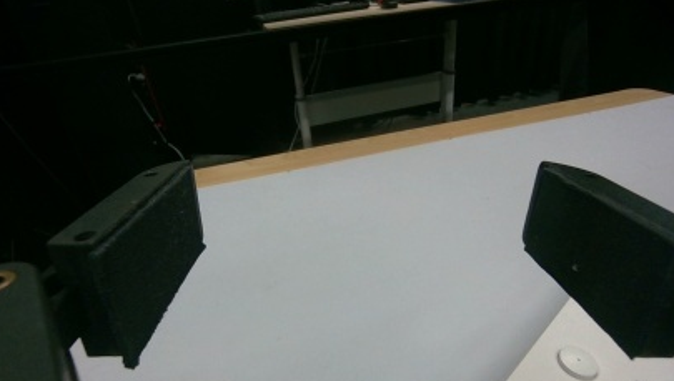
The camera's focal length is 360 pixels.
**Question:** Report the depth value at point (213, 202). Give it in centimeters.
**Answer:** 37.1 centimeters

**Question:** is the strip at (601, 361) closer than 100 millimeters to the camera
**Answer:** Nope

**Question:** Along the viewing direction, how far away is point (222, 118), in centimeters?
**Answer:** 177.2 centimeters

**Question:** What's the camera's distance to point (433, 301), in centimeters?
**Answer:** 22.6 centimeters

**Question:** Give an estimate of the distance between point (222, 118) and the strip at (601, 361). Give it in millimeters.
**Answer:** 1808 millimeters

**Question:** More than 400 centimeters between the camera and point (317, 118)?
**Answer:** Nope

